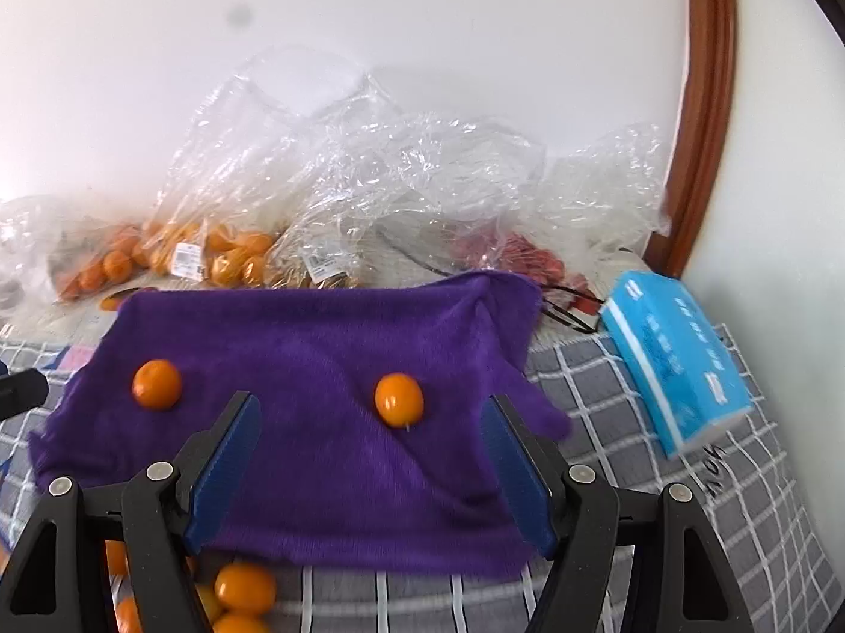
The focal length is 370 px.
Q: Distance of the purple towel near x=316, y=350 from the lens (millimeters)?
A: About 293 mm
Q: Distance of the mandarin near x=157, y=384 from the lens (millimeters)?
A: About 238 mm
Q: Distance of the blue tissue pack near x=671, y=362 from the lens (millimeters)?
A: About 204 mm
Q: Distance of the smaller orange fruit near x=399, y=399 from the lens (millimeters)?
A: About 233 mm
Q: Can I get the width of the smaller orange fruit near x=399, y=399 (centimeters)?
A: About 3.3 cm
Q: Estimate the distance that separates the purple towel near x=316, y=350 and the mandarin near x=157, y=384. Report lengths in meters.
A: About 0.130 m
